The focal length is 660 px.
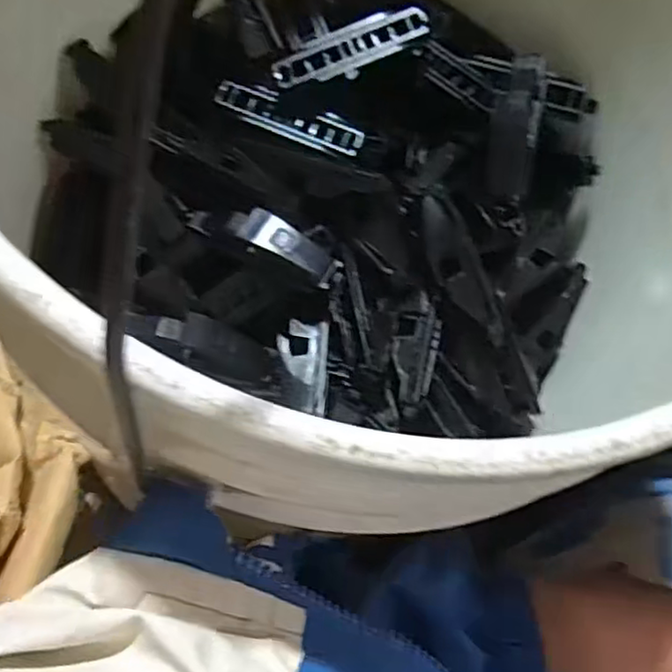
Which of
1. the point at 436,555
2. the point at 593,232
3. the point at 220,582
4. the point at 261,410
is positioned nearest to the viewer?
the point at 261,410

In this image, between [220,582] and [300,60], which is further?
[300,60]

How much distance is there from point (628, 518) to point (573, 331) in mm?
115

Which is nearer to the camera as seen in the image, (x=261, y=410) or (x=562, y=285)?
(x=261, y=410)

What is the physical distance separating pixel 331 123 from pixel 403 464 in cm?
22.8

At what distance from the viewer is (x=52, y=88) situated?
0.300 m

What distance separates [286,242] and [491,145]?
0.111 meters

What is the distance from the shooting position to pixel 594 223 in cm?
34.3

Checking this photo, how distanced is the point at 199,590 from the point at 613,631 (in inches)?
7.76

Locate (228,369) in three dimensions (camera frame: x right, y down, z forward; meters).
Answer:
(-0.047, 0.015, 0.289)

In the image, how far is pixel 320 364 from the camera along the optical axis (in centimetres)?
28.6

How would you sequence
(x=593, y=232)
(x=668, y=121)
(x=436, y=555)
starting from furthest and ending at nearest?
1. (x=593, y=232)
2. (x=668, y=121)
3. (x=436, y=555)

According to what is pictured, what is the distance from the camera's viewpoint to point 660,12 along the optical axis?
0.285 m

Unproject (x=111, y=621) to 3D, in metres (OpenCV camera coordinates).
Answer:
(-0.050, 0.064, 0.146)

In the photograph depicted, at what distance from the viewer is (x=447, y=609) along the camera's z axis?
241mm

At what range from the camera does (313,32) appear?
1.085ft

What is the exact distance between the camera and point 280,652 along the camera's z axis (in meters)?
0.164

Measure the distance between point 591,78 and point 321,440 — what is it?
0.281 meters

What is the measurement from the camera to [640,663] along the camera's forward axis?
0.270 m

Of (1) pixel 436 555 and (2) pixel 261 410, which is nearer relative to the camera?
(2) pixel 261 410

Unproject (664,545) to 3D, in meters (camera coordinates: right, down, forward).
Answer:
(0.181, 0.115, 0.363)

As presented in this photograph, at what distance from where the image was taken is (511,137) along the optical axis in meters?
0.312

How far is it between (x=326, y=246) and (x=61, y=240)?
13.0 centimetres
